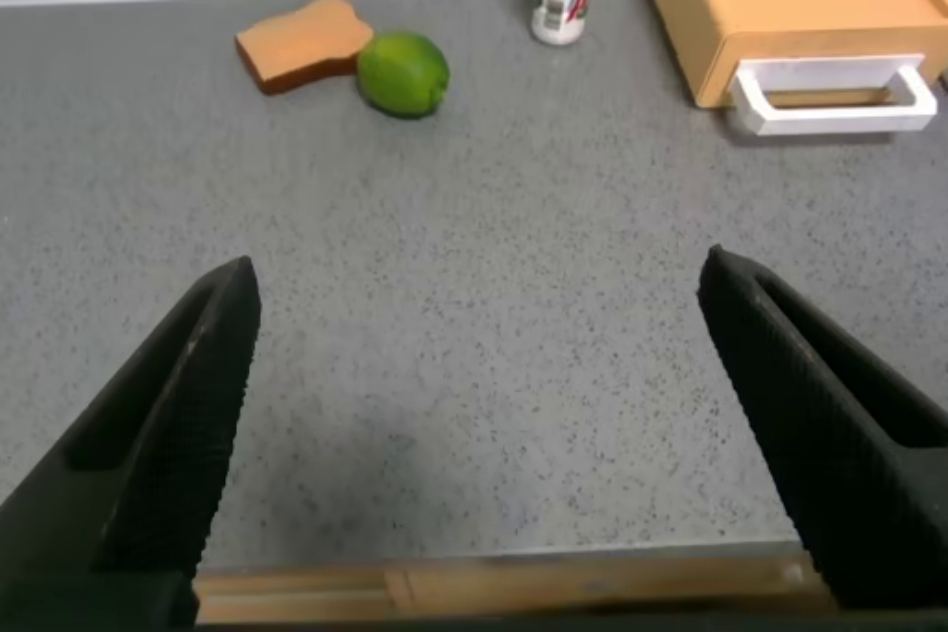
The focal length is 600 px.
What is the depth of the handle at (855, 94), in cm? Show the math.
Actual size ≈ 15.3 cm
Endpoints: (732, 98), (930, 92)
Size in the image = √((930 − 732)² + (98 − 92)²) = 198 px
Depth = focal length × actual size ÷ size in the image = 600 × 15.3 ÷ 198 = 46.4 cm
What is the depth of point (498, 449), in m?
0.36
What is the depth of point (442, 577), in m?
0.33
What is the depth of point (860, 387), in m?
0.08
